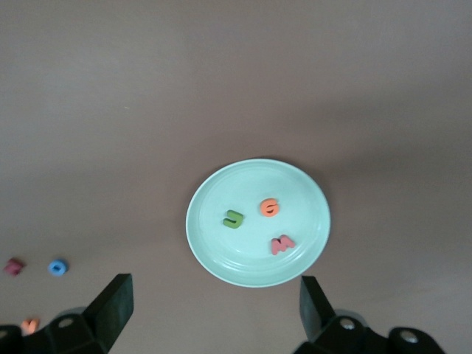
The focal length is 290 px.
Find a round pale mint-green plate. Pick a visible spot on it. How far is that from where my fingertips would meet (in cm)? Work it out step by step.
Where the fingertips would meet: at (219, 282), depth ≈ 16.4 cm
Round pale mint-green plate: at (237, 254), depth ≈ 42.9 cm
Forward = object depth − fingertip depth = 42.9 − 16.4 = 26.5 cm
Right of the fingertips ≈ 1.0 cm
Down from the fingertips ≈ 5.5 cm
Distance = √(forward² + right² + down²) = √(26.5² + 1.0² + 5.5²) = 27.1 cm
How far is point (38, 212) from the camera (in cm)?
41.9
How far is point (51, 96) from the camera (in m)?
0.365
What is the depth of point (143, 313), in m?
0.477
